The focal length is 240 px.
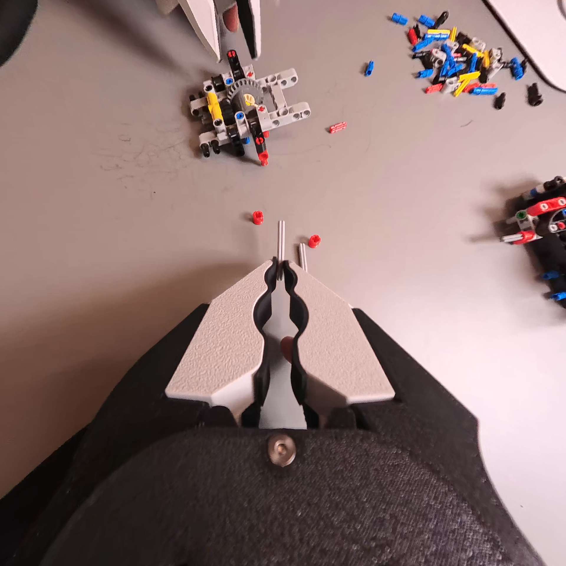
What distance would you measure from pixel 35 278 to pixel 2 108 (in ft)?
0.474

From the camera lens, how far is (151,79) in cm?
20.1

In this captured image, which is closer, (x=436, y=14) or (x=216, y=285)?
(x=216, y=285)

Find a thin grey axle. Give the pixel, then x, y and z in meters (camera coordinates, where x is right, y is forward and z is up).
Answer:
[280,242], at (-0.001, 0.153, 0.026)

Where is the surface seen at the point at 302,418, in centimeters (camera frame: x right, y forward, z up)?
(1.2, 14.9, -8.5)

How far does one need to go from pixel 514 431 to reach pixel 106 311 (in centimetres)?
27.8

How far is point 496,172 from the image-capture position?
8.05 inches

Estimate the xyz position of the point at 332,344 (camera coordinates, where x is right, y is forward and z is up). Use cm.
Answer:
(1.6, 7.9, -2.0)

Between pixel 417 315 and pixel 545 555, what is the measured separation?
15.3 centimetres

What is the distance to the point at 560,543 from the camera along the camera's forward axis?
14.3 cm

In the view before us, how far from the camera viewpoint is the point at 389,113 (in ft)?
0.693

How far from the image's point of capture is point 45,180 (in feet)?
0.566

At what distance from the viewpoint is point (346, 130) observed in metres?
0.204

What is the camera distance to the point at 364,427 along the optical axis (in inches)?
2.31

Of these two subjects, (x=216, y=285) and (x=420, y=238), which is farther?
(x=420, y=238)

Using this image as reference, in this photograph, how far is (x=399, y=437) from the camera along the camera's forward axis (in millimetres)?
55

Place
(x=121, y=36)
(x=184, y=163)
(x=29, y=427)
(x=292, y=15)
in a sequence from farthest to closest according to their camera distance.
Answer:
(x=292, y=15)
(x=121, y=36)
(x=184, y=163)
(x=29, y=427)

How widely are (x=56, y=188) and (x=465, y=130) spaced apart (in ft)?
1.106
